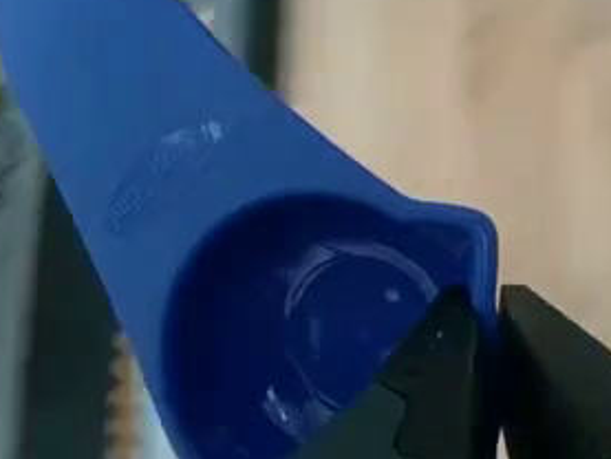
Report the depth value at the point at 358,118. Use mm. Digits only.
363
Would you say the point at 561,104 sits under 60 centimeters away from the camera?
yes
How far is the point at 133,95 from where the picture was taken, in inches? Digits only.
5.2
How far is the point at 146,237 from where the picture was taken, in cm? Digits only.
12.5
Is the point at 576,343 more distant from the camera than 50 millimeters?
yes
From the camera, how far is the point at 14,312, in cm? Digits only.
206.6
